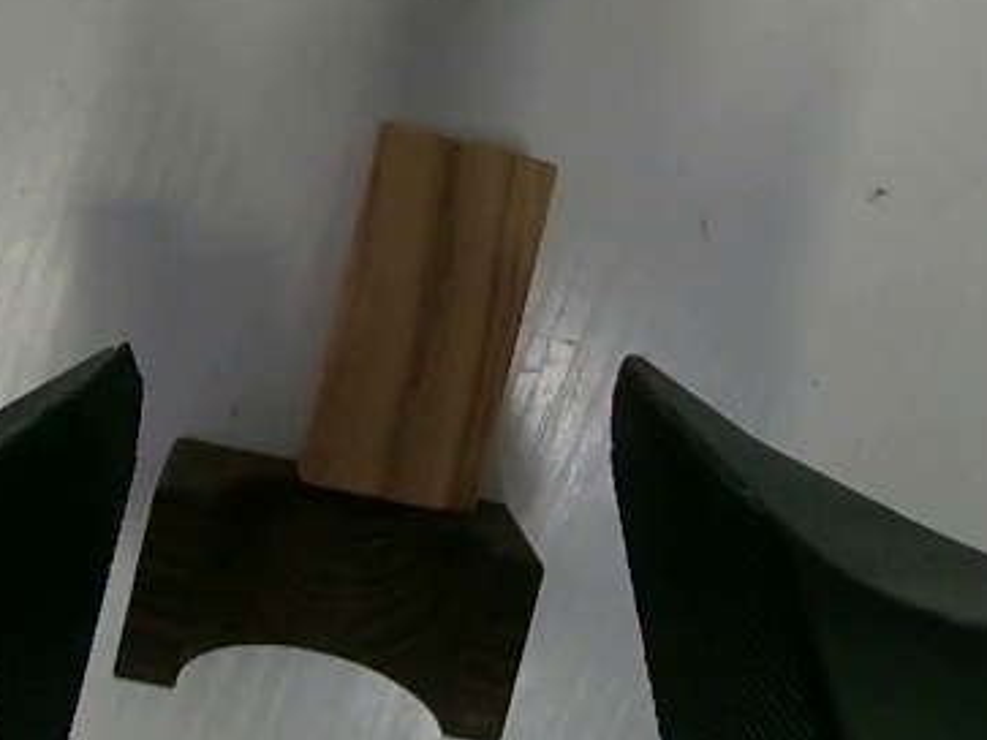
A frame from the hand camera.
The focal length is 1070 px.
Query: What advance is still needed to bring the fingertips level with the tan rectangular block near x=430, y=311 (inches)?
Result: Roughly 0.8 in ahead of the tips.
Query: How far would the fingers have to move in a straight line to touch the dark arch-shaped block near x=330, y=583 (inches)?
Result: 1.6 in in a straight line.
